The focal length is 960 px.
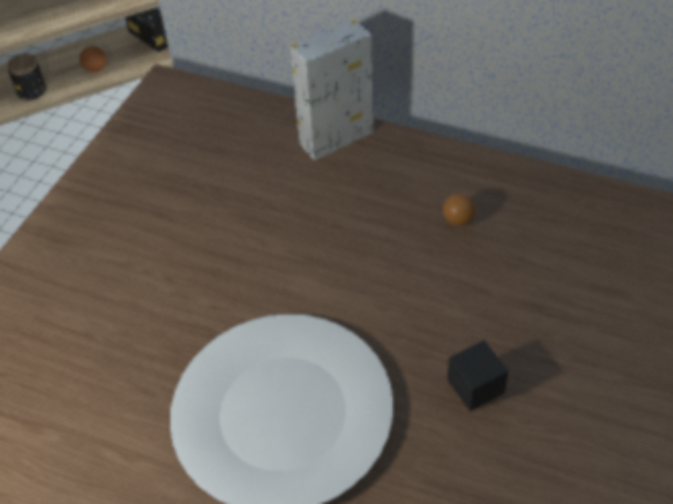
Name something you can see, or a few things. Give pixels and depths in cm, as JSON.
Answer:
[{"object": "box", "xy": [334, 88], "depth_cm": 118.8}, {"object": "plate", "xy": [281, 413], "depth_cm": 102.4}, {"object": "cube", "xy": [476, 374], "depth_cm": 99.4}]

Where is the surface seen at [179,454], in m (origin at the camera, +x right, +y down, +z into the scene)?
(-0.155, 0.200, 0.987)

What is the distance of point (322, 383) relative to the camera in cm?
104.4

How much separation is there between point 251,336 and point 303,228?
0.173m

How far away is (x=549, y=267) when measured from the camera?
113.3cm

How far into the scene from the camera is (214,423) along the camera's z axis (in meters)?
1.018

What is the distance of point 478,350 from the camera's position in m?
1.012

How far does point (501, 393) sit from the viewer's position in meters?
1.024

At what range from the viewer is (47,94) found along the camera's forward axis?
7.708ft

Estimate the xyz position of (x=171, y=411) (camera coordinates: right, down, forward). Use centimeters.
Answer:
(-16.9, 16.3, 101.8)

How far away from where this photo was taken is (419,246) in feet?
3.808

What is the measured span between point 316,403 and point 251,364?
0.086m

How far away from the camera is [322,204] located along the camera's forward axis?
1.211 metres

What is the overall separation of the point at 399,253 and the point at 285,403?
23.8cm

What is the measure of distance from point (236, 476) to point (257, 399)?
90 mm
